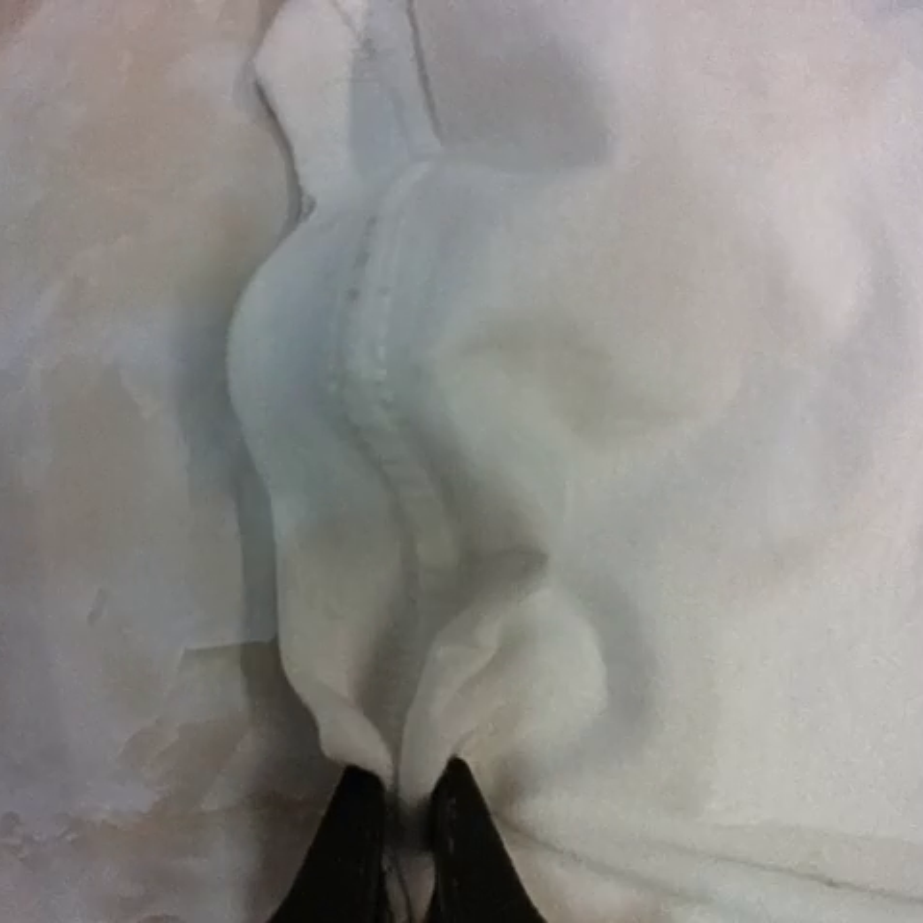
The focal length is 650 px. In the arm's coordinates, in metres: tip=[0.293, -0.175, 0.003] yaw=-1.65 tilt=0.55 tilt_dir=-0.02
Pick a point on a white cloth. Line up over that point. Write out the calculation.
White cloth: pixel (629, 345)
Where the gripper would land: (406, 789)
Offset right in the picture ≈ 0.036 m
Offset up in the picture ≈ 0.070 m
Picture right, in the arm's axes = (cos(yaw), sin(yaw)) = (cos(-1.65), sin(-1.65)) = (-0.079, -0.997)
Picture up, in the arm's axes = (-sin(yaw), cos(yaw)) = (0.997, -0.079)
Move = offset right · picture right + offset up · picture up = 0.036 · (-0.079, -0.997) + 0.070 · (0.997, -0.079) = (0.067, -0.041) m
New position = tip + move = (0.293, -0.175) + (0.067, -0.041) = (0.360, -0.216) m
Distance to move = √(0.067² + (-0.041)²) = 0.079 m
Lined up before the move (within 0.02 m)? 0.079 ≥ 0.02, so no
